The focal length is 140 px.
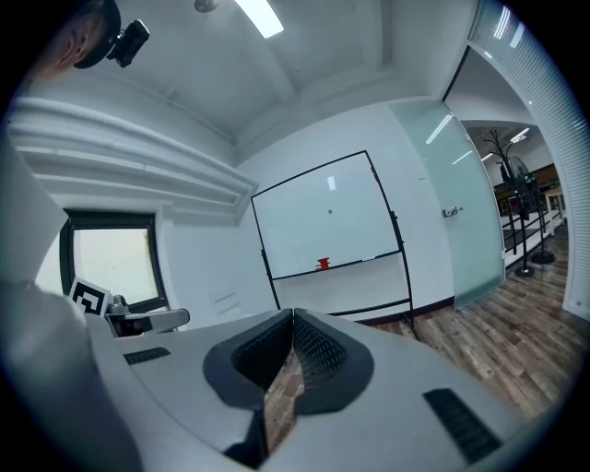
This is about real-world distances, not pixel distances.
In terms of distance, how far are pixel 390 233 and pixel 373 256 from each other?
0.756 ft

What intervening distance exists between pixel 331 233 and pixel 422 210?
100.5 cm

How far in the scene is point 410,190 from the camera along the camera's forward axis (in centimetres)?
113.1

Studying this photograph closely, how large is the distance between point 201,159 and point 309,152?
1.183 m

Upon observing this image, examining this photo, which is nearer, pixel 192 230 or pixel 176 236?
pixel 176 236

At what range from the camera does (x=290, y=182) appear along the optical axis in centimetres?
127.8

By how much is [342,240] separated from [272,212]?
0.714 m

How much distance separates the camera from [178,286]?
1.032 meters

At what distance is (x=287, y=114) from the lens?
1.703m

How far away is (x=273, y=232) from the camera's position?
136.2 cm

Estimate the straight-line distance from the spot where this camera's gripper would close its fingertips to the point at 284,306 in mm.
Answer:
1828

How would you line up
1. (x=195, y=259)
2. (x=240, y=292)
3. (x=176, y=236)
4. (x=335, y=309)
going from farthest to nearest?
(x=240, y=292), (x=335, y=309), (x=195, y=259), (x=176, y=236)

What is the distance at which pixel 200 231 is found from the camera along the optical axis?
4.591 feet

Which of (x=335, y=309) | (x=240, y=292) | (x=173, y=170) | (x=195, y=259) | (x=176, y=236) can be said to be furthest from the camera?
(x=240, y=292)

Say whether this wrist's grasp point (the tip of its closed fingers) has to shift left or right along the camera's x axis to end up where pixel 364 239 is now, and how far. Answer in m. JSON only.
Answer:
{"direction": "right", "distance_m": 0.587}

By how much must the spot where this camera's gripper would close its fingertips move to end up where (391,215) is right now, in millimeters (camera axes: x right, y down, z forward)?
(792, -244, 872)

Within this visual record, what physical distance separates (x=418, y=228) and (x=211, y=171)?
2218 millimetres

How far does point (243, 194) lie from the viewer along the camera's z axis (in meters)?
1.896

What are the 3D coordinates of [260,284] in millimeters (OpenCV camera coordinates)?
(-453, 625, 1841)

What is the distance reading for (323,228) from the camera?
1.186m

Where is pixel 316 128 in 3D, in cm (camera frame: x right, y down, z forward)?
(29.3, -139.3, 147.9)

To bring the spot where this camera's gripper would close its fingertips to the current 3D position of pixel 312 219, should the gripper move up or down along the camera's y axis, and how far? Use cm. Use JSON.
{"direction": "up", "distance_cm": 22.2}

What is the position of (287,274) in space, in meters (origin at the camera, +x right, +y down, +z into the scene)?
(-0.060, 0.341, 1.320)

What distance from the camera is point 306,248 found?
1.244 meters

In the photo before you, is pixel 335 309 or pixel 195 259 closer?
pixel 195 259

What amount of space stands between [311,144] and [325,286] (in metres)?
1.702

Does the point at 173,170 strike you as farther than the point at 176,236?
No
